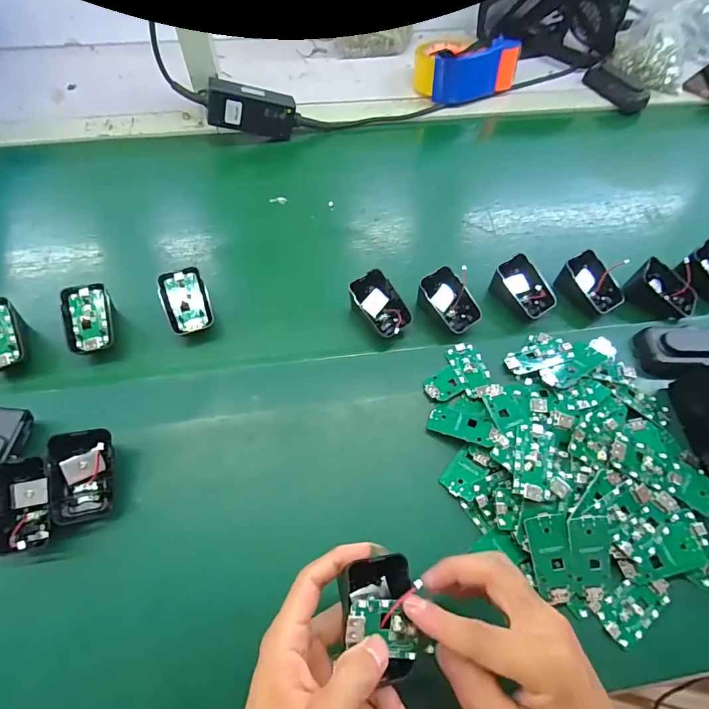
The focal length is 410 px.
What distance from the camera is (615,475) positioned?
13.73 inches

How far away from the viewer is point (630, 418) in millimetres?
386

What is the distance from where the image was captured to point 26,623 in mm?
312

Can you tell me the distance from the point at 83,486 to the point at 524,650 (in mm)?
340

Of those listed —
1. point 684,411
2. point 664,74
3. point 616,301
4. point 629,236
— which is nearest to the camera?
point 684,411

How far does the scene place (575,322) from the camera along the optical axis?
0.464m

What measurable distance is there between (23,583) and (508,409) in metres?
0.419

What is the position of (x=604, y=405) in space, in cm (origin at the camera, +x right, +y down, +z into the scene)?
(23.0, 4.7, 38.2)

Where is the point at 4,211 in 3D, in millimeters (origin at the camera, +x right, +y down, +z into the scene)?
(-596, -243, 706)

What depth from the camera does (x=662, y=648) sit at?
1.033 ft

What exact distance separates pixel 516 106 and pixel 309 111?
351 mm

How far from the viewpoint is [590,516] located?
32.6cm

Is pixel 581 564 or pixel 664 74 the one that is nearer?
pixel 581 564

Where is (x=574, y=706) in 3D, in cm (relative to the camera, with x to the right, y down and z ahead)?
(11.5, 18.4, 21.7)

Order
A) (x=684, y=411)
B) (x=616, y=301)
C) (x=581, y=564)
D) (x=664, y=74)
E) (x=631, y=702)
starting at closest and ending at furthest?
(x=581, y=564) → (x=684, y=411) → (x=616, y=301) → (x=664, y=74) → (x=631, y=702)

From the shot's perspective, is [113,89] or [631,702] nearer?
[113,89]

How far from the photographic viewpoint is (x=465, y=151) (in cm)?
72.3

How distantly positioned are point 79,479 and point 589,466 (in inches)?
16.70

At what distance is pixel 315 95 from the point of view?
0.711 metres

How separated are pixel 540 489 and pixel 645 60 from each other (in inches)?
30.10

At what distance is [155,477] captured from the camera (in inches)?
13.99

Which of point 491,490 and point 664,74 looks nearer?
point 491,490

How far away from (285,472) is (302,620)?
0.137m
